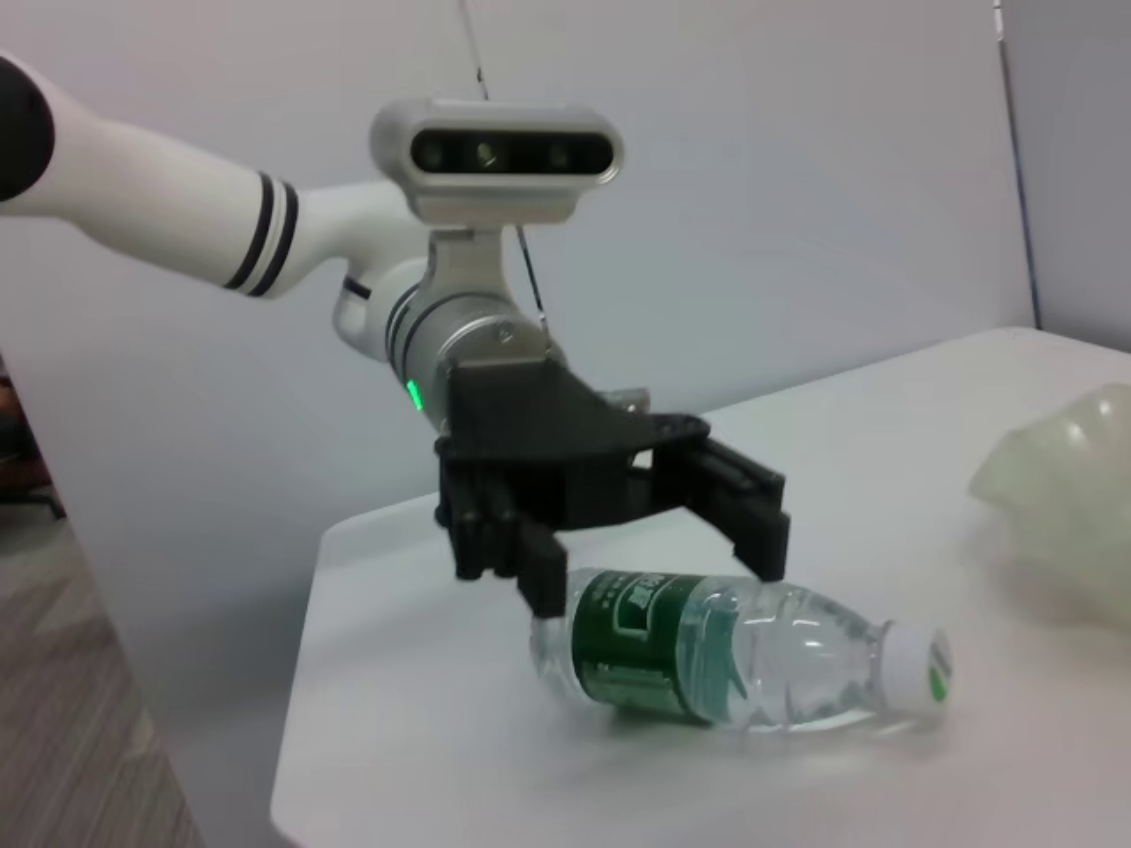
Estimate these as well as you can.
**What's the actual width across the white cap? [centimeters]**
about 2.7 cm

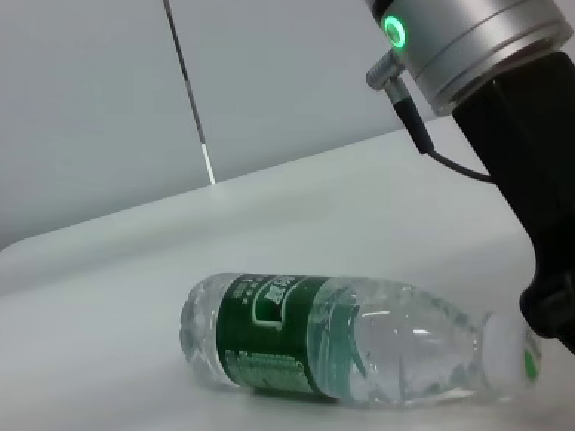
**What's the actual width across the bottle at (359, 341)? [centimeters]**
about 6.0 cm

